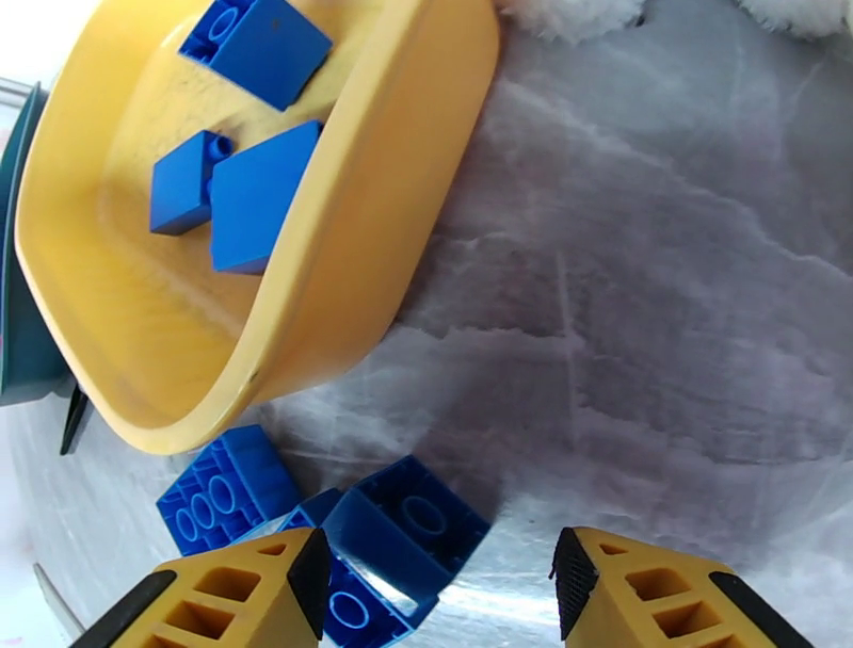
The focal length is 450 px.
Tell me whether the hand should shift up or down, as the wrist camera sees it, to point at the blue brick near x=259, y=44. up
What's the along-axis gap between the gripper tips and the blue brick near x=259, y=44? 7.9 cm
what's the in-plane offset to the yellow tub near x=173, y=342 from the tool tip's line 8.8 cm left, then 2.2 cm up
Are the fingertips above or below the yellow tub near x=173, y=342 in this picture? below
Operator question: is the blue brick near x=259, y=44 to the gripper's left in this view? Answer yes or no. yes
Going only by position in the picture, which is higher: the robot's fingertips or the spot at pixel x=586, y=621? the robot's fingertips
